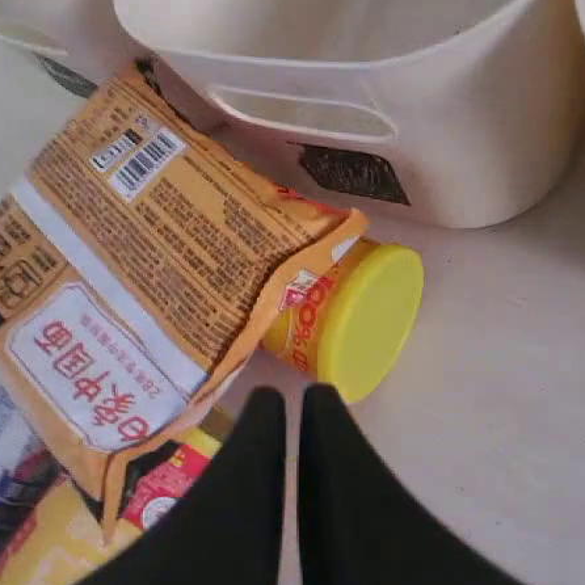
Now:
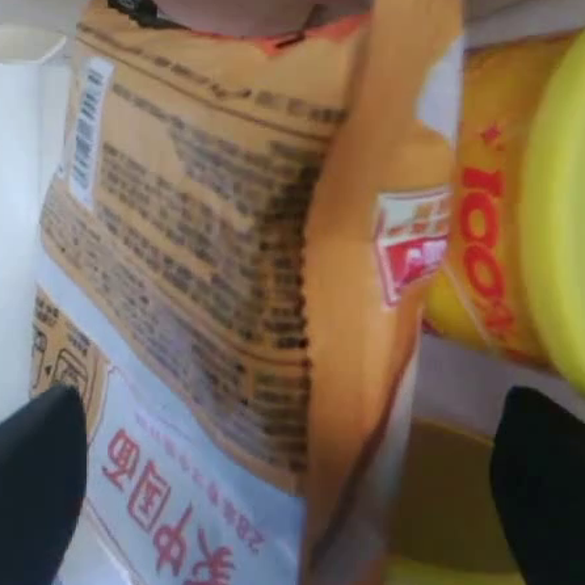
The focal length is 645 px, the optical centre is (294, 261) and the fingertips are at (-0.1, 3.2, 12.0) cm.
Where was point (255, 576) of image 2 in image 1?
[148, 408]
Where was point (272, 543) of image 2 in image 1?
[167, 394]
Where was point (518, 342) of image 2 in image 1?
[305, 348]
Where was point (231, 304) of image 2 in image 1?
[225, 283]
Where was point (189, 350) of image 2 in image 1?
[180, 294]
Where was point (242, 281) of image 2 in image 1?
[237, 276]
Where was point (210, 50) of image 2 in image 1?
[251, 175]
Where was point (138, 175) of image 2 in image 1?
[184, 205]
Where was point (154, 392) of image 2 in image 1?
[121, 307]
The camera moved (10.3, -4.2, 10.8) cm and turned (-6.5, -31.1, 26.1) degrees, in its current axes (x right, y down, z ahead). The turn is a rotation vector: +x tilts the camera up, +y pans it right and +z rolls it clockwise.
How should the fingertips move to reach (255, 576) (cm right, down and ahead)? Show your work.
Same point in image 1: (148, 408)
Lens distortion: small
Corrected for the turn = (148, 408) rotated by (6.5, 31.1, -26.1) degrees = (562, 307)
Parallax in x = 562 − 255 = 307 px
Pixels from centre = 562 − 294 = 268 px
Depth = (focal length × move right − pixels from centre × move ahead) ÷ parallax = (645 × 10.3 − 268 × 10.8) ÷ 307 = (6643.5 − 2894.4) ÷ 307 = 3749.1 ÷ 307 = 12.2 cm
Right of the camera = (x − centre x) × depth ÷ focal length = (255 − 294) × 12.2 ÷ 645 = -0.7 cm
Down from the camera = (y − centre y) × depth ÷ focal length = (576 − 261) × 12.2 ÷ 645 = 6.0 cm
Offset = (right, down, depth) − fingertips = (-0.7, 6.0, 12.2) − (-0.1, 3.2, 12.0) = (-0.6, 2.8, 0.2) cm
Would the fingertips close on that exact spot? no
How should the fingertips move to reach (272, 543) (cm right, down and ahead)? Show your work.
Same point in image 1: (167, 394)
Lens distortion: small
Corrected for the turn = (167, 394) rotated by (6.5, 31.1, -26.1) degrees = (575, 287)
Parallax in x = 575 − 272 = 303 px
Pixels from centre = 575 − 294 = 281 px
Depth = (focal length × move right − pixels from centre × move ahead) ÷ parallax = (645 × 10.3 − 281 × 10.8) ÷ 303 = (6643.5 − 3034.8) ÷ 303 = 3608.7 ÷ 303 = 11.9 cm
Right of the camera = (x − centre x) × depth ÷ focal length = (272 − 294) × 11.9 ÷ 645 = -0.4 cm
Down from the camera = (y − centre y) × depth ÷ focal length = (543 − 261) × 11.9 ÷ 645 = 5.2 cm
Offset = (right, down, depth) − fingertips = (-0.4, 5.2, 11.9) − (-0.1, 3.2, 12.0) = (-0.3, 2.0, -0.1) cm
Would the fingertips close on that exact spot? no
